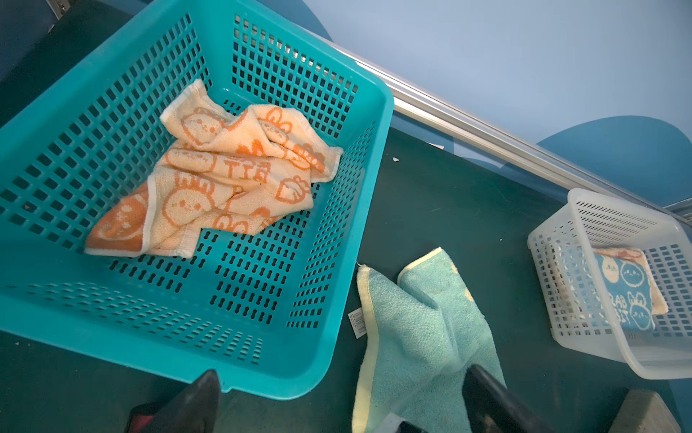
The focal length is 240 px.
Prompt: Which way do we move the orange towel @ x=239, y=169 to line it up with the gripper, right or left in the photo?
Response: Right.

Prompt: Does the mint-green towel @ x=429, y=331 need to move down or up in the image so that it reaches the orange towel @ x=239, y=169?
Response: Up.

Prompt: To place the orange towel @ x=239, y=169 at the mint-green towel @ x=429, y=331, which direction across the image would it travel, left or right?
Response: Right.

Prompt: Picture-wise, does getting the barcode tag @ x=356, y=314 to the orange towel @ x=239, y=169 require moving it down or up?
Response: Up.

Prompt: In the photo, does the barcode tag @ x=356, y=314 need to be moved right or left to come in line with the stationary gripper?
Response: Left.

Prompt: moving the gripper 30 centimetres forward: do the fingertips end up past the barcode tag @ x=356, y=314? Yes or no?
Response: Yes.

